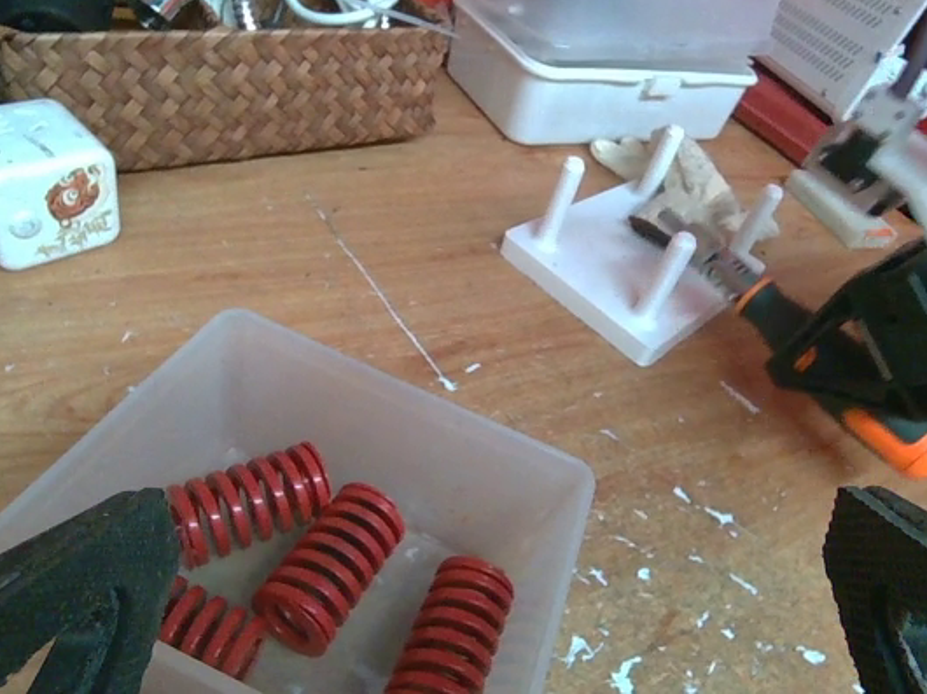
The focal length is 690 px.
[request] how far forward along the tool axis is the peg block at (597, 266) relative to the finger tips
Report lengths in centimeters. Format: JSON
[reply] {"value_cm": 32.0}
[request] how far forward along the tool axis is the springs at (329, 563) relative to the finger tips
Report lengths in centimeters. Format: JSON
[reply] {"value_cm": 8.8}
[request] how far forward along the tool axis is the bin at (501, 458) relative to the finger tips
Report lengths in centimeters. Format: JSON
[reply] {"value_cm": 11.8}
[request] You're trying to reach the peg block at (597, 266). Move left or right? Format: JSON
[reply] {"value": "right"}
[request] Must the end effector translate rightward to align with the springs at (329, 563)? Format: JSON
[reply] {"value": false}
